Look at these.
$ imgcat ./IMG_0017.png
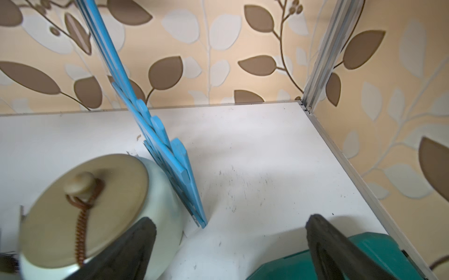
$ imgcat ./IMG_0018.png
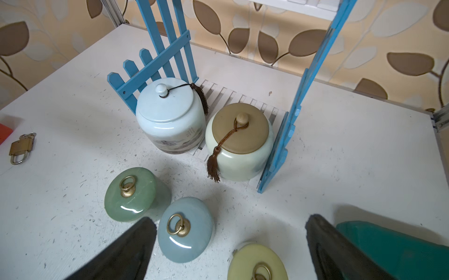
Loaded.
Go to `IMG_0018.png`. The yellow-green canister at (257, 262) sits 6 inches from the gripper's fingertips.
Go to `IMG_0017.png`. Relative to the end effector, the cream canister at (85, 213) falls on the left.
